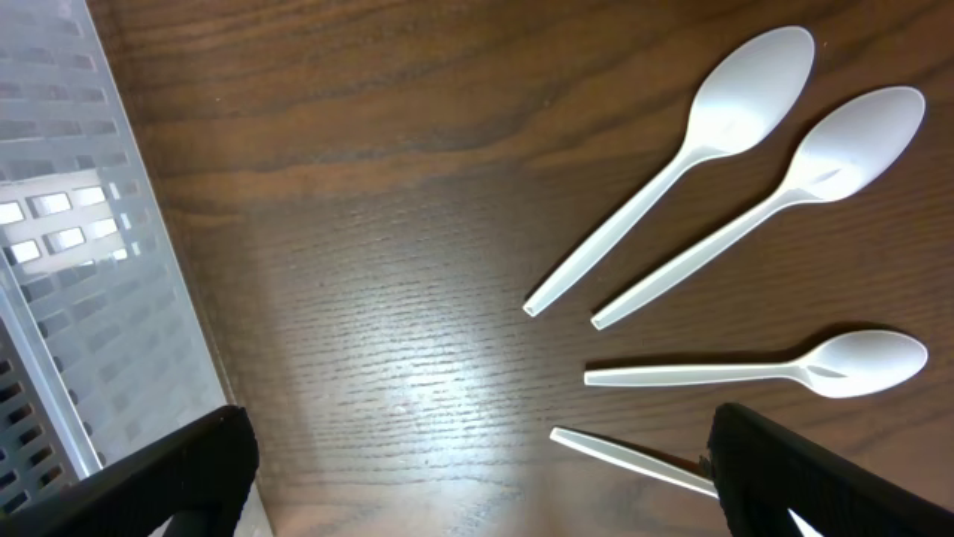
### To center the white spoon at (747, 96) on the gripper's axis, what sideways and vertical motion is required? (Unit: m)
Right: 0.115 m, then up: 0.052 m

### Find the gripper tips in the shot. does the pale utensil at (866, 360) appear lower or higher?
Higher

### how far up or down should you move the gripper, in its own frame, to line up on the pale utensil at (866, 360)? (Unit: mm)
Down: 69 mm

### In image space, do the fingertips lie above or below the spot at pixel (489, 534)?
Above

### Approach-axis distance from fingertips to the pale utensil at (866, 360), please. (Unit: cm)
12.5 cm

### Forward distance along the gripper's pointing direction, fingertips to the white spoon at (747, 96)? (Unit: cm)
14.3 cm

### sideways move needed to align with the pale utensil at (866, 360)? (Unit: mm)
Right: 193 mm

